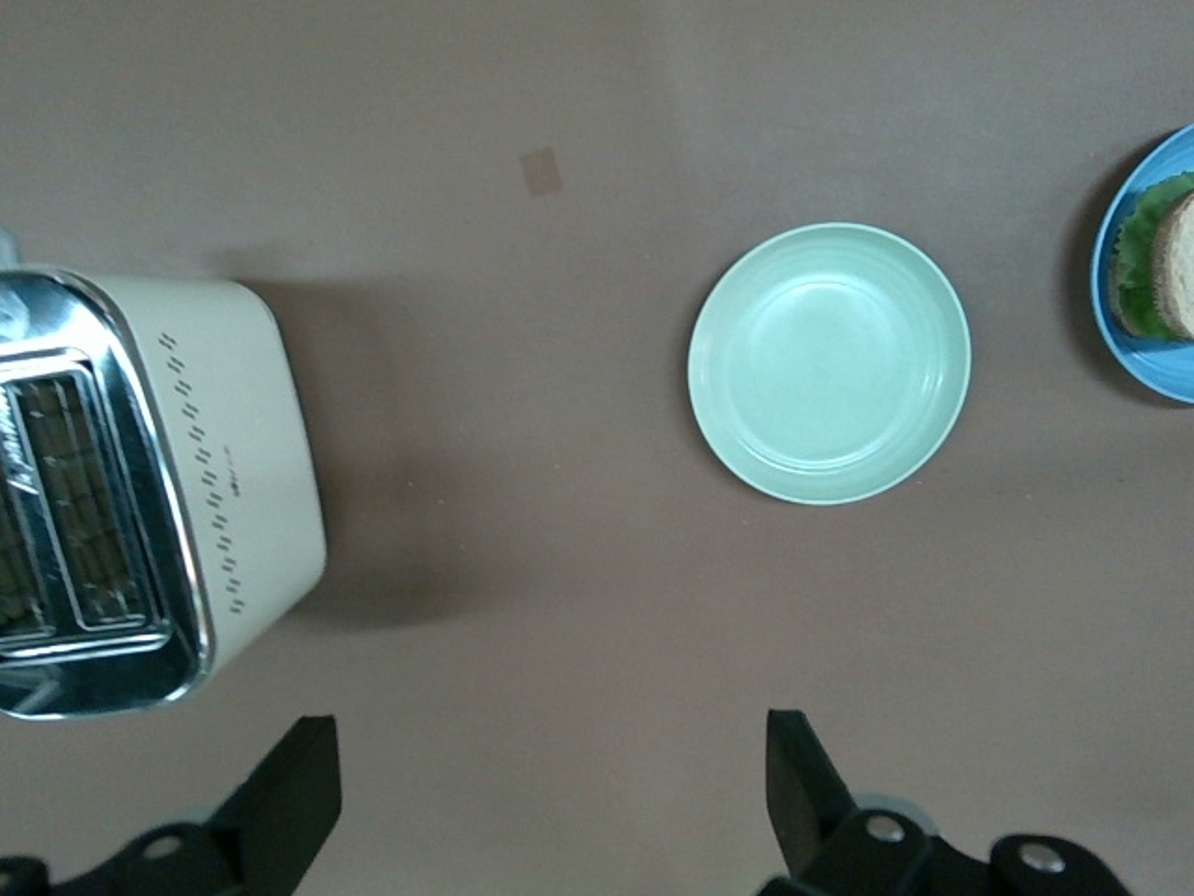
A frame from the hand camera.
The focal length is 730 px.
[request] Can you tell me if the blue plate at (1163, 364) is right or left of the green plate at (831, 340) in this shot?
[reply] right
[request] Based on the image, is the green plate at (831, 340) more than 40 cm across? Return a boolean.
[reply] false
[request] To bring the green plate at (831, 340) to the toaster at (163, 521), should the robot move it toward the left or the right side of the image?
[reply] left
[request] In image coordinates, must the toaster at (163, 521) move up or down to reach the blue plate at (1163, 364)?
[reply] up
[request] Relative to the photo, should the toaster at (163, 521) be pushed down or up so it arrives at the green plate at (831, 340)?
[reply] up
